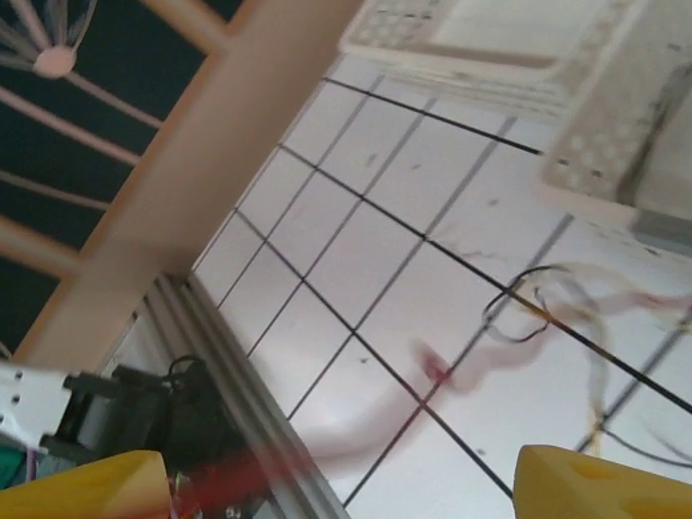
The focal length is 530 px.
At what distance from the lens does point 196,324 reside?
62.6 centimetres

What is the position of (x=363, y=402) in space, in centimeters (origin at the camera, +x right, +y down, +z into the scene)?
(1.4, 11.3, 41.1)

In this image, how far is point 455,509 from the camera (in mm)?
327

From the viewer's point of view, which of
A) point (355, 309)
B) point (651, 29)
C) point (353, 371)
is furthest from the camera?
point (355, 309)

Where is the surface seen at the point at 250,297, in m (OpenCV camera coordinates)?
(-0.105, 0.042, 0.575)

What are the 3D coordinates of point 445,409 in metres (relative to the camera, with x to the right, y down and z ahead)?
(0.069, 0.104, 0.363)

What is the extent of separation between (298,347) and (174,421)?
12.7cm

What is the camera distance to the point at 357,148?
1.846 ft

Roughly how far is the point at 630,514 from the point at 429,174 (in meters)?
0.421

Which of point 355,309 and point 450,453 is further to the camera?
point 355,309

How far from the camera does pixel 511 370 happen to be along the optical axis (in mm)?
344

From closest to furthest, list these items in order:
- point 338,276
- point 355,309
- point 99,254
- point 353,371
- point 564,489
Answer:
point 564,489
point 353,371
point 355,309
point 338,276
point 99,254

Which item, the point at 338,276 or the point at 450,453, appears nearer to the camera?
the point at 450,453

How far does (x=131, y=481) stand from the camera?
0.077m

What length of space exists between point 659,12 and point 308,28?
490 millimetres

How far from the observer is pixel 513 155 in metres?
0.421

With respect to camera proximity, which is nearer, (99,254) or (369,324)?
(369,324)

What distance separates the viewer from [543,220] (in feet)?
1.238

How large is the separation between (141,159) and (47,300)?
0.228 meters

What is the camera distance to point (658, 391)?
0.934ft

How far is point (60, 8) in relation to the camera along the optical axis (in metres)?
0.569

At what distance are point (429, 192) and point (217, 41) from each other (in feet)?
1.237

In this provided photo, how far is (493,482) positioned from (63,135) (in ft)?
1.952
